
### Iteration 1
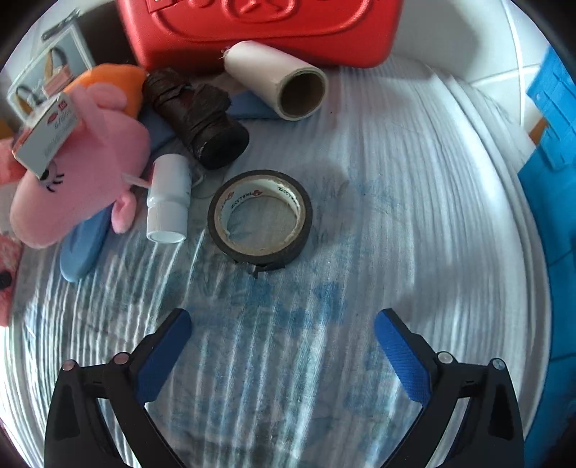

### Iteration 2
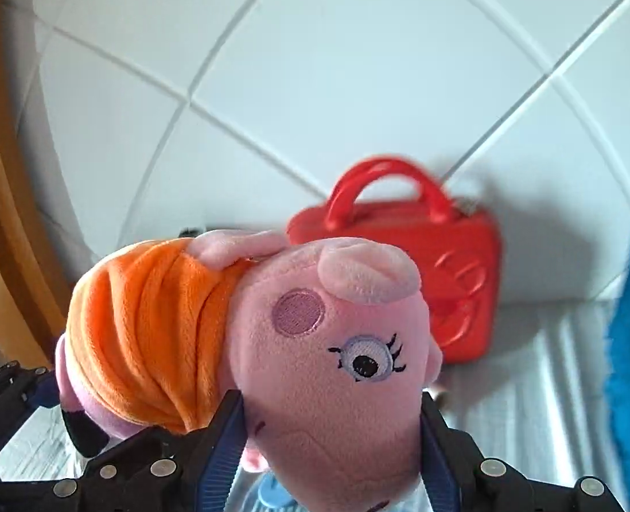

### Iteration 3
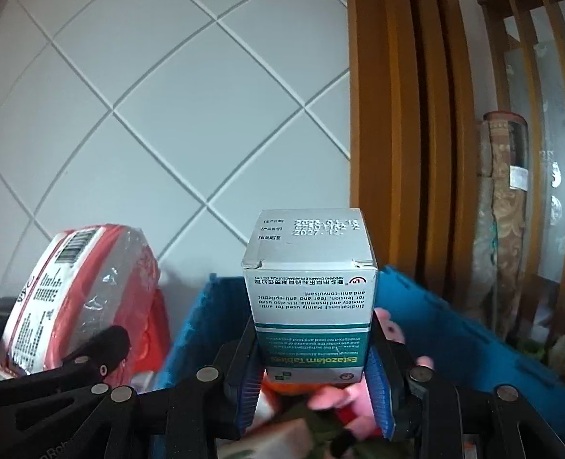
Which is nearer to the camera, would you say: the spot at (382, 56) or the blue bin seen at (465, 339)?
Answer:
the blue bin seen at (465, 339)
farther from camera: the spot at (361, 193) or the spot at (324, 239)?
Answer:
the spot at (361, 193)
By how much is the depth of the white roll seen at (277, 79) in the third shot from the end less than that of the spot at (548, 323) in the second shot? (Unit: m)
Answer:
0.402 meters
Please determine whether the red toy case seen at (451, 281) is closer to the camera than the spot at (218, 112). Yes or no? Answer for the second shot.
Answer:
yes
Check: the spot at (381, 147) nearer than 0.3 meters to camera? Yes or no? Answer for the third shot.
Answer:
no
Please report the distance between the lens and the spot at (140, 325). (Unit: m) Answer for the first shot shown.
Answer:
roughly 0.112 meters
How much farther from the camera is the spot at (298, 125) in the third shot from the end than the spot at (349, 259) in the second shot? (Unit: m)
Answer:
0.043 meters
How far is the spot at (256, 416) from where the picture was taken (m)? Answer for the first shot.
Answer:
roughly 0.096 meters
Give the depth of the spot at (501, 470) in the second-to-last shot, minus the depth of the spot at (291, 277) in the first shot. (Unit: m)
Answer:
-0.056 meters
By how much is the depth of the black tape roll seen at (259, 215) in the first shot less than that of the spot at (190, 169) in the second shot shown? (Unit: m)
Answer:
0.460 meters
